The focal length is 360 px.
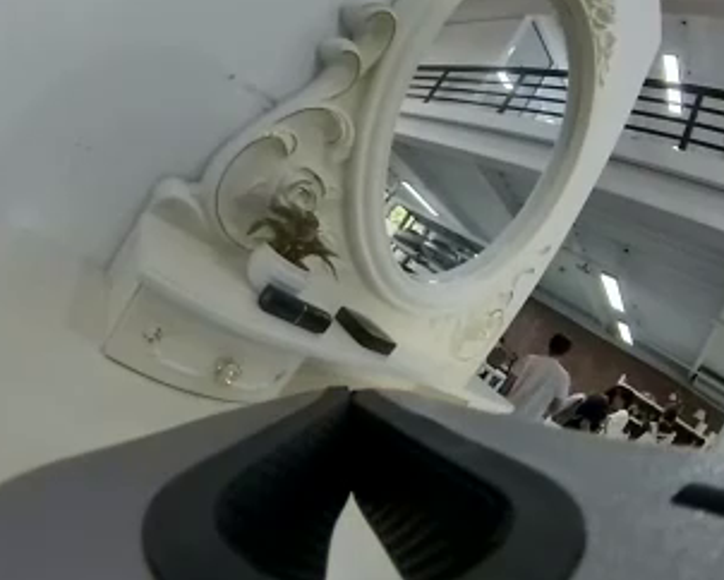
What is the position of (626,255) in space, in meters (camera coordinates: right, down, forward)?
(2.802, -0.261, 3.346)

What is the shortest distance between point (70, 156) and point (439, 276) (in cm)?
57.9

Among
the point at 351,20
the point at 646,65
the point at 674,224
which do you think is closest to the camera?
the point at 351,20

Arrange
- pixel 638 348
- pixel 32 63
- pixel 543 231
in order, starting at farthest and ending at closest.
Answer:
1. pixel 638 348
2. pixel 543 231
3. pixel 32 63

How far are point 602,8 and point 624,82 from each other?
384mm

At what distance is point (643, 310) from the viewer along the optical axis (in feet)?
13.238

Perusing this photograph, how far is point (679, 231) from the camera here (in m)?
2.295

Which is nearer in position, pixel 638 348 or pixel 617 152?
pixel 617 152

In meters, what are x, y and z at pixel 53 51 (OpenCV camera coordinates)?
(-0.279, -0.199, 0.212)

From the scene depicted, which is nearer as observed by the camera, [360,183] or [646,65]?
[360,183]

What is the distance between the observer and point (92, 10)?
21.1 cm

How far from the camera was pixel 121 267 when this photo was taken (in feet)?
1.026

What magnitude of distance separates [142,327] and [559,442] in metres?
0.269

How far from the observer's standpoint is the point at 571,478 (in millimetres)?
65

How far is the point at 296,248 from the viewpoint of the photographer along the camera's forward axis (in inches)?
13.36

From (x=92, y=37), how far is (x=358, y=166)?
0.307 m

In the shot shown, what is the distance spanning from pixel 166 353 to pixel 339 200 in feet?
0.830

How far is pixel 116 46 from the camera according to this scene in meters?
0.240

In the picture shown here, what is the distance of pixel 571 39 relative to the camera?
0.540m

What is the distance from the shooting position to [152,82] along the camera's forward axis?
0.276 metres

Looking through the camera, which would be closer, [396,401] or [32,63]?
[396,401]

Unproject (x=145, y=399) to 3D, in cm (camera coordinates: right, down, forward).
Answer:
(-16.3, 8.9, 25.2)

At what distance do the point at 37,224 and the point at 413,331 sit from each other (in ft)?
1.806
